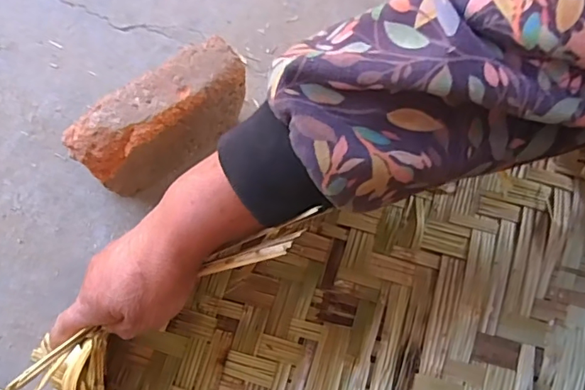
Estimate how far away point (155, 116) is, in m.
0.43
